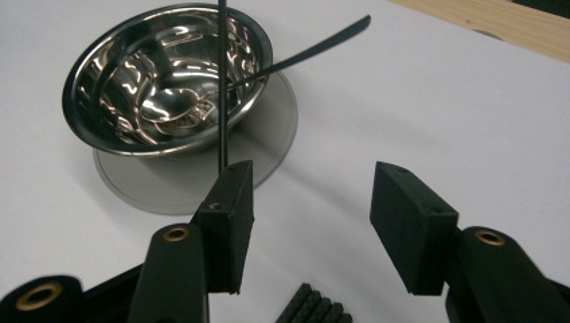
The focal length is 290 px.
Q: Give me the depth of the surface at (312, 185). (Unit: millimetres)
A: From the lens, the surface at (312, 185) is about 198 mm away.
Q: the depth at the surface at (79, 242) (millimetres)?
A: The surface at (79, 242) appears at a camera distance of 189 mm.
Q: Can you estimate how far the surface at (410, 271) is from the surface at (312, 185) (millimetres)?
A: The vector from the surface at (312, 185) to the surface at (410, 271) has a length of 127 mm.
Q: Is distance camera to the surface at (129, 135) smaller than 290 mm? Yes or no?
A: Yes
